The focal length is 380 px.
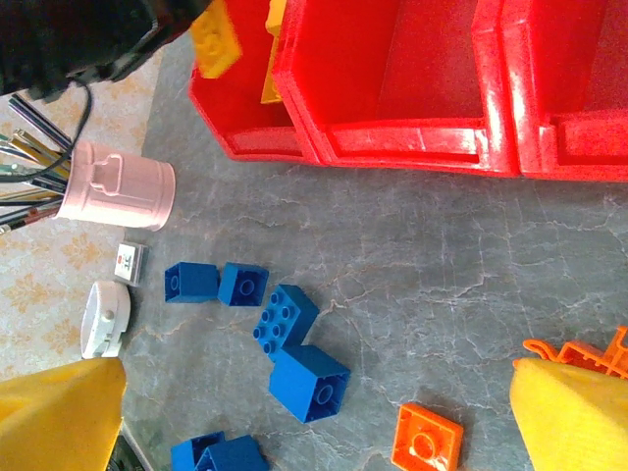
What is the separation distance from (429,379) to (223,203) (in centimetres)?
26.4

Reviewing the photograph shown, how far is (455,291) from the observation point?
0.208 meters

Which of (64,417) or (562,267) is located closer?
(64,417)

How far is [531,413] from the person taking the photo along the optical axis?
8.5 centimetres

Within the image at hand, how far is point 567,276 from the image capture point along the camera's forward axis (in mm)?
172

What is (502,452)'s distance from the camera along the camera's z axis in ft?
0.592

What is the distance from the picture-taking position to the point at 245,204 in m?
0.362

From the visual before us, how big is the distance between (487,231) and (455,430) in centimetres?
10.1

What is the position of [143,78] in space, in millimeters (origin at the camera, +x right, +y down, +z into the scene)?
(-291, -258, 637)

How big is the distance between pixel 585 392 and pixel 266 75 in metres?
0.324

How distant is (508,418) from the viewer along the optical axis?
0.181 m

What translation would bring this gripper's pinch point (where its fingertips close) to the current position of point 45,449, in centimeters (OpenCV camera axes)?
(-4.9, 0.4, -2.6)

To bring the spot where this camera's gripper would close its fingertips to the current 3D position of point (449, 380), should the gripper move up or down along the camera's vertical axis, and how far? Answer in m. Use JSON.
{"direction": "down", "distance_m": 0.044}

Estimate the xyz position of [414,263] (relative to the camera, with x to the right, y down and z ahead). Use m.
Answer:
(0.057, 0.019, 0.228)

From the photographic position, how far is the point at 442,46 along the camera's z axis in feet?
0.755

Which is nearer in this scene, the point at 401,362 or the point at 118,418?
the point at 118,418

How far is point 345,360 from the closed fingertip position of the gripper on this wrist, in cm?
16.9

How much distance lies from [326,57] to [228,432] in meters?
0.309

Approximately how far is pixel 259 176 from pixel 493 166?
0.227 meters

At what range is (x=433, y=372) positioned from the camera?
0.690 ft

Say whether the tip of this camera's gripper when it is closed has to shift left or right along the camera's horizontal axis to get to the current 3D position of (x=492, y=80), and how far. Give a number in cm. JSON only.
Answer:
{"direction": "right", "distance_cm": 6.4}

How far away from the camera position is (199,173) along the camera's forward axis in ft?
1.434

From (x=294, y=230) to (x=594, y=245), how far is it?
19.9 cm

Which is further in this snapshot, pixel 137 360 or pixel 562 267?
pixel 137 360

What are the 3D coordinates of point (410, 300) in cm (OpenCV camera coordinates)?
(5.5, 4.0, 22.7)

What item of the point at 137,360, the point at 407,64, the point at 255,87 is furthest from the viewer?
the point at 137,360

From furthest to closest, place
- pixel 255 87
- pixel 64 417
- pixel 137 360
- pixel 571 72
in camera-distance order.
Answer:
1. pixel 137 360
2. pixel 255 87
3. pixel 571 72
4. pixel 64 417
